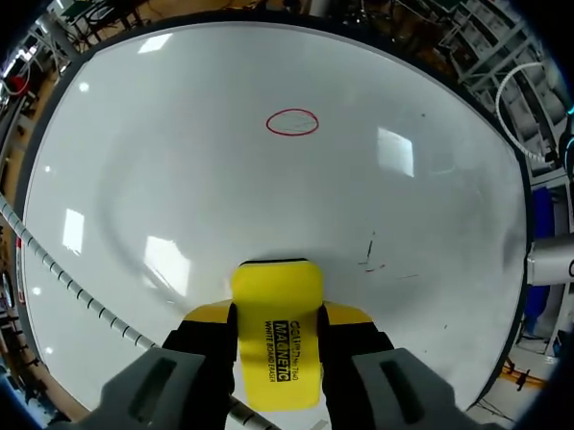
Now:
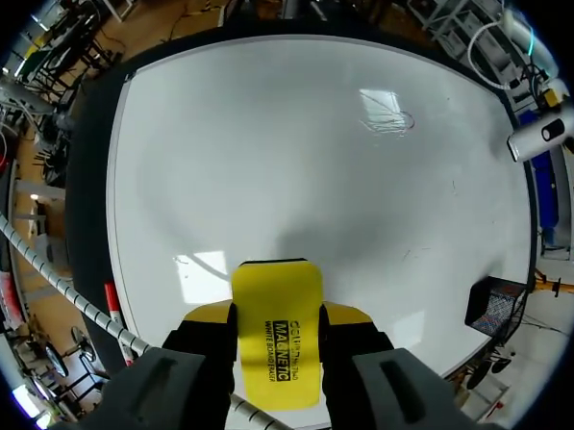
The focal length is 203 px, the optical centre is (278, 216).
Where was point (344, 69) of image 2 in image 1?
[239, 55]
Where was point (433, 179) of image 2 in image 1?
[312, 229]
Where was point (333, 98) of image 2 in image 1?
[193, 88]
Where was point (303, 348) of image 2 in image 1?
moved
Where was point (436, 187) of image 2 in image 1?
[317, 245]
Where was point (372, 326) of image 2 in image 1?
on the gripper
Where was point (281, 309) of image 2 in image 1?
moved
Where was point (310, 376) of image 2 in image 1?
moved
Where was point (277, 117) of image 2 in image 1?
[128, 111]
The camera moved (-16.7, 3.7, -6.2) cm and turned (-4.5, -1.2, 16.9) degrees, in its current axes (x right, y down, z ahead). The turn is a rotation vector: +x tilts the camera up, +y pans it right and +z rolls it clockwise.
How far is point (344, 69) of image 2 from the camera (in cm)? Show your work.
In image 1: (239, 55)
Lens distortion: too large to triangulate
Estimated depth: about 20.1 cm
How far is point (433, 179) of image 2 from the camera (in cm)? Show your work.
In image 1: (312, 229)
Lens distortion: too large to triangulate
Estimated depth: about 19.5 cm
